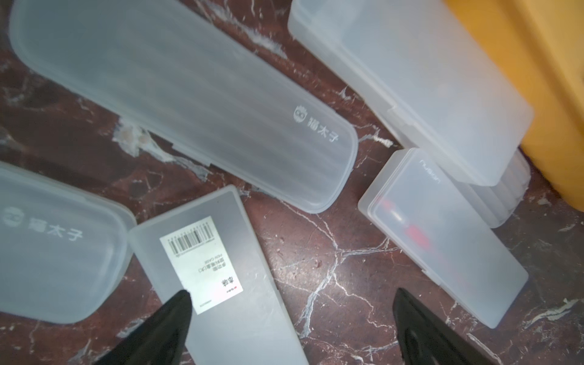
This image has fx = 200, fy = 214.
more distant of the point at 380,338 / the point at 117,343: the point at 380,338
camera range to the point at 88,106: 0.133 metres
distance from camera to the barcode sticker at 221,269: 0.144 metres
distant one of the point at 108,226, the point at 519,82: the point at 519,82
